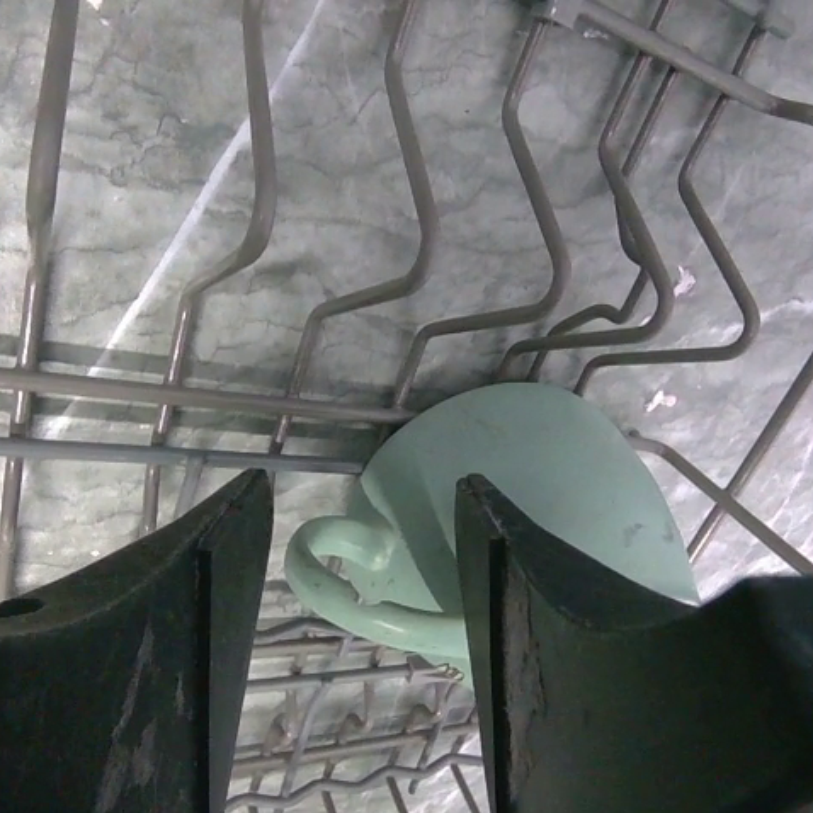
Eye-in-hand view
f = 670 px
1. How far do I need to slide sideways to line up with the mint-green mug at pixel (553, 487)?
Right by 3.8 centimetres
